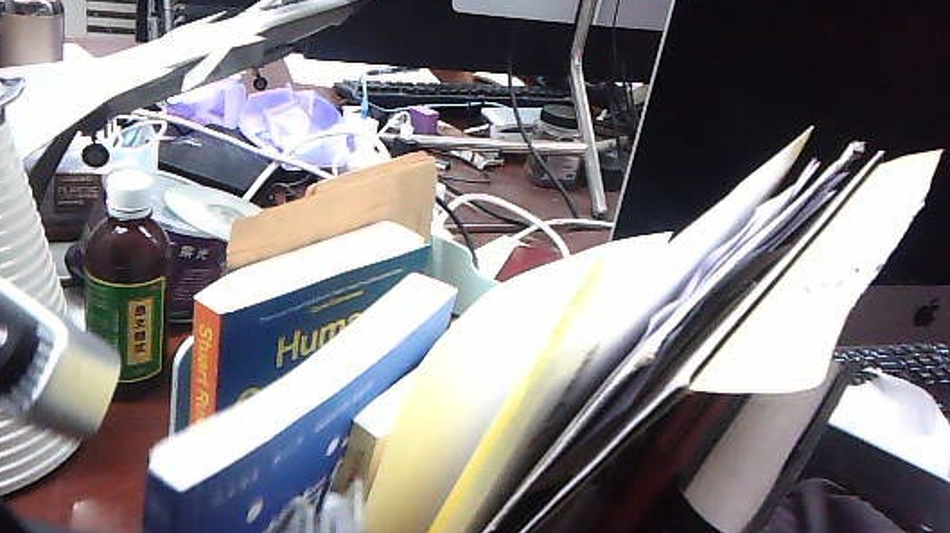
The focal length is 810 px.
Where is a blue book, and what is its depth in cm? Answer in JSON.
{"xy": [264, 316], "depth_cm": 37.5}
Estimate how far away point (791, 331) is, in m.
0.21
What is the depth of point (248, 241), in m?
0.40
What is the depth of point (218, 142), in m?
1.02
